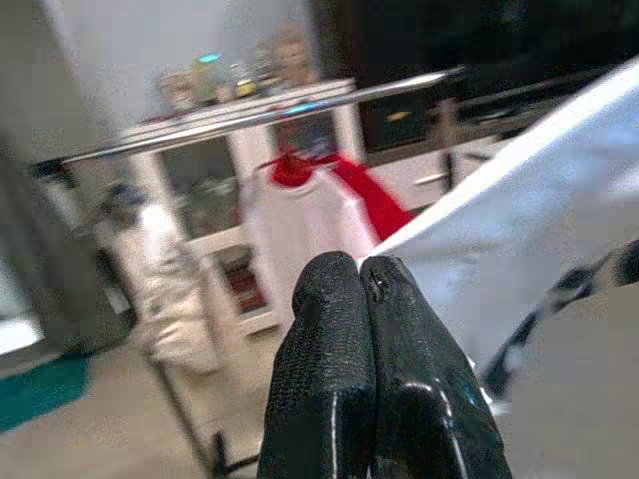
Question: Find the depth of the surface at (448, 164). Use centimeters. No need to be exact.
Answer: I'd estimate 82 centimeters.

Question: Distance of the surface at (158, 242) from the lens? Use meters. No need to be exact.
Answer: 0.59 meters or so.

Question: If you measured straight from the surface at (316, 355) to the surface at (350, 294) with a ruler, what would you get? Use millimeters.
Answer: I get 16 millimeters.

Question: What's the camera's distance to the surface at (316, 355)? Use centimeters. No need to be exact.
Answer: Estimated at 6 centimeters.

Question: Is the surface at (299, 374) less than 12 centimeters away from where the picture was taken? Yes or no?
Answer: Yes.

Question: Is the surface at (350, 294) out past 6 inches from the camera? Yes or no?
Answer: No.

